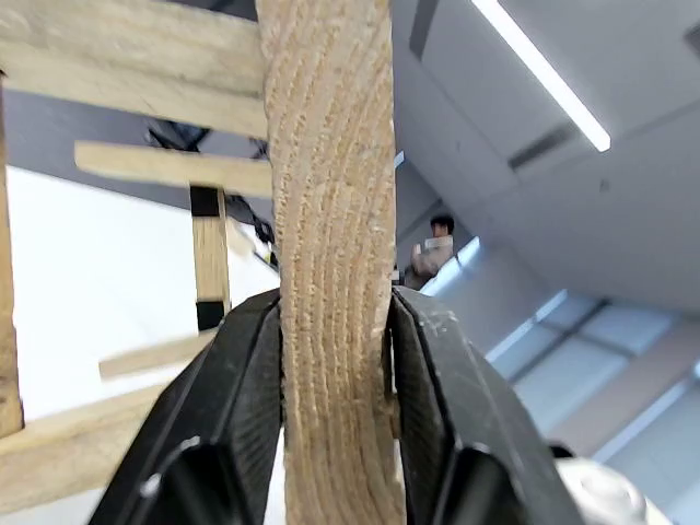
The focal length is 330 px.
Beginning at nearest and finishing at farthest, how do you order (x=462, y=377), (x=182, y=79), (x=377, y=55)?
(x=462, y=377) < (x=377, y=55) < (x=182, y=79)

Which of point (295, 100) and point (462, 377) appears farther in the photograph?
point (295, 100)

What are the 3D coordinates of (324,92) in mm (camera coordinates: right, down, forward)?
(-6, -44, 78)

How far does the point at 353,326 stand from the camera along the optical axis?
7.8 cm

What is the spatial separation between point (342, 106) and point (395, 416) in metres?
0.07

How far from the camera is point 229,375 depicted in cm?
6.0

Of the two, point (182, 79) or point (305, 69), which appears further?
point (182, 79)

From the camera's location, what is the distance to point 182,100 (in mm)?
122

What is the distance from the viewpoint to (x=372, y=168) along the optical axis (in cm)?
8.0

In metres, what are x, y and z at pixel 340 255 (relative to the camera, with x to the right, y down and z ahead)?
(-0.002, -0.006, 0.078)

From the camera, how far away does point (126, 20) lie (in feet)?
0.32

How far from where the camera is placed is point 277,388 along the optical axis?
76 mm

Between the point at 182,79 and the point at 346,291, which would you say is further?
the point at 182,79

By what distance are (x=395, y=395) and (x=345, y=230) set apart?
4.2 cm

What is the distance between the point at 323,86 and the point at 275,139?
0.02 m

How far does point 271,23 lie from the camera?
0.08 m

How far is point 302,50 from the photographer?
7.7 cm

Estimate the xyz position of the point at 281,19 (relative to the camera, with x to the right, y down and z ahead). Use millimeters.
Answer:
(-16, -60, 77)

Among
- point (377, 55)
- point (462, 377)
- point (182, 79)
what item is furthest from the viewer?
point (182, 79)

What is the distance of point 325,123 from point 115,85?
0.09 m

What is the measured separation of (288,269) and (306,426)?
0.04 m

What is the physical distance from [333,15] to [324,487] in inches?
4.39

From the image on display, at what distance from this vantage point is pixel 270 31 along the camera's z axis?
0.253 ft
